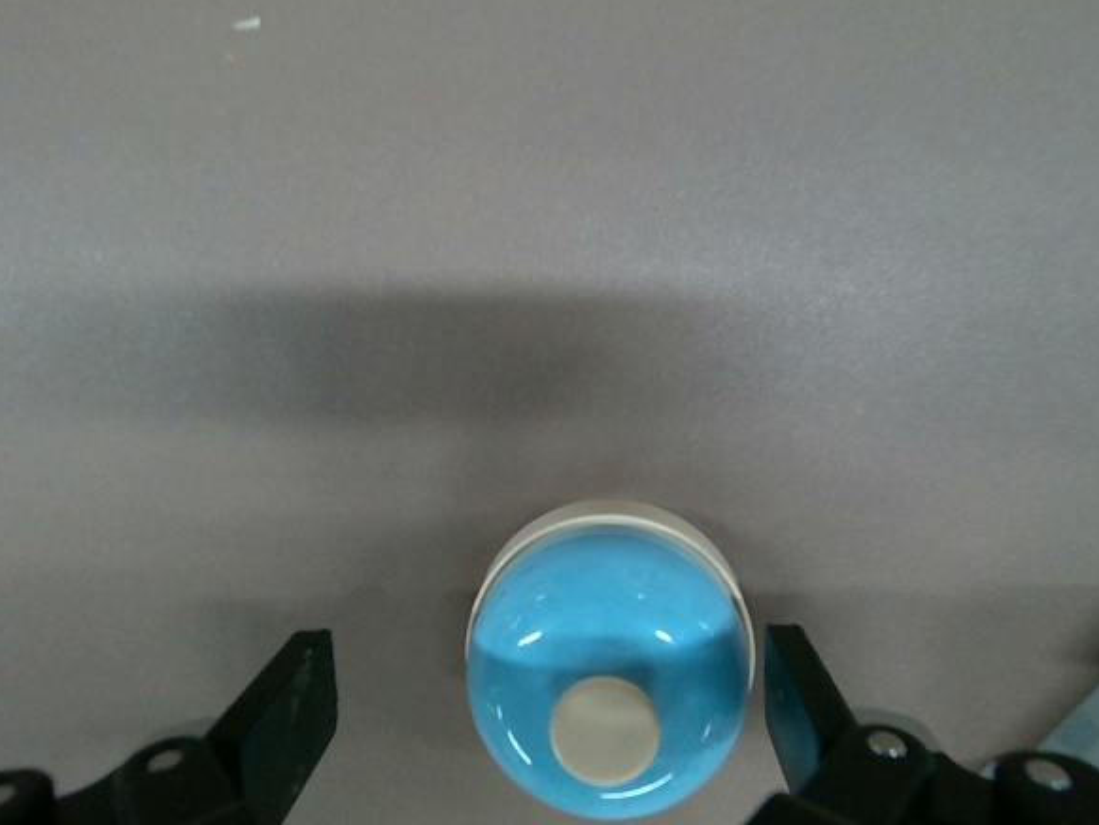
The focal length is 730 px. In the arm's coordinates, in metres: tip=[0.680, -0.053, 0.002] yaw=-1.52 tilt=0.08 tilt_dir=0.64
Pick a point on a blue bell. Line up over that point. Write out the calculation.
Blue bell: at (612, 682)
Where the gripper would land: (549, 640)
Error right in the image ~ 0.015 m
Error up in the image ~ 0.006 m, after correcting for the viewing angle (in raw pixels, the point is below the landing spot)
Image right, in the arm's axes = (cos(yaw), sin(yaw)) = (cos(-1.52), sin(-1.52)) = (0.051, -0.999)
Image up, in the arm's axes = (-sin(yaw), cos(yaw)) = (0.999, 0.051)
Move = error right * image right + error up * image up = 0.015 * (0.051, -0.999) + 0.006 * (0.999, 0.051) = (0.007, -0.015) m
Target = tip + move = (0.680, -0.053) + (0.007, -0.015) = (0.687, -0.068) m
Length of the move = sqrt(0.007**2 + (-0.015)**2) = 0.017 m
Lined up already (within 0.02 m)? 0.017 < 0.02, so yes
